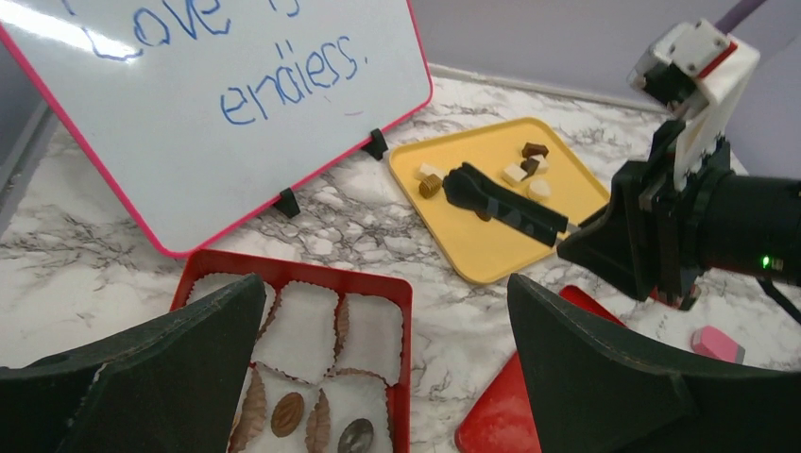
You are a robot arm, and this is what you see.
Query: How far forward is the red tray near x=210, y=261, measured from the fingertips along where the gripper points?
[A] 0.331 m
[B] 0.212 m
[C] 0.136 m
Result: C
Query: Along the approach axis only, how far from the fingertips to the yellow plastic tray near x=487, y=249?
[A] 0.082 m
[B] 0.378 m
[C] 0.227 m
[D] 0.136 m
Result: C
